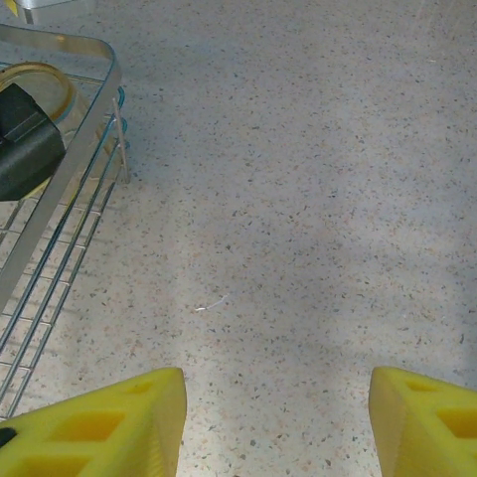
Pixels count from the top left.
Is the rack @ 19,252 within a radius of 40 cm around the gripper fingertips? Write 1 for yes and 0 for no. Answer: 1
